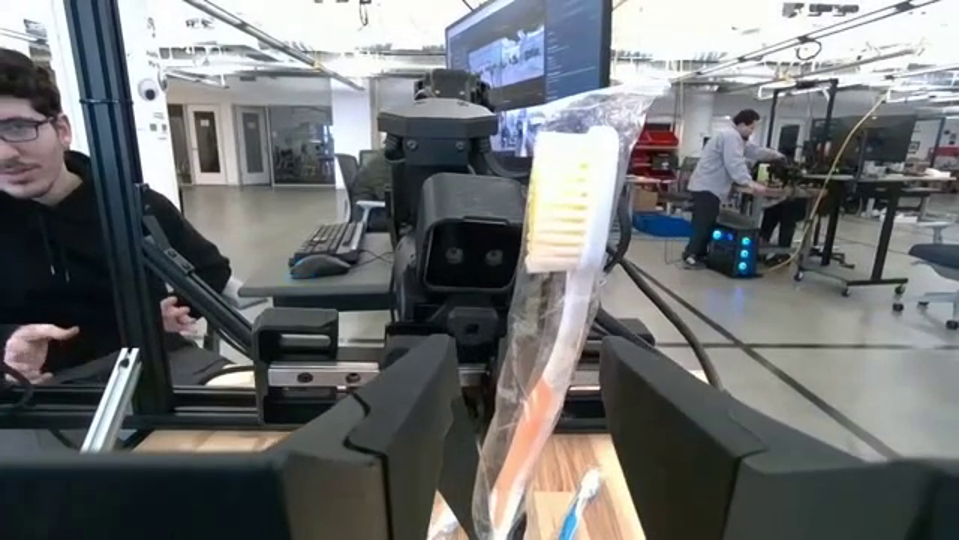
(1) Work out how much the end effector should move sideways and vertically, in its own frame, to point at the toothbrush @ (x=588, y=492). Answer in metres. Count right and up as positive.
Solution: (0.100, -0.329)
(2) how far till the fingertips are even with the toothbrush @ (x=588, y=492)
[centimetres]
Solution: 28.8
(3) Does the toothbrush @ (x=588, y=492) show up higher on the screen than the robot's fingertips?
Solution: no
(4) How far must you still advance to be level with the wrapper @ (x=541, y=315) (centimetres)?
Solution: 1.5
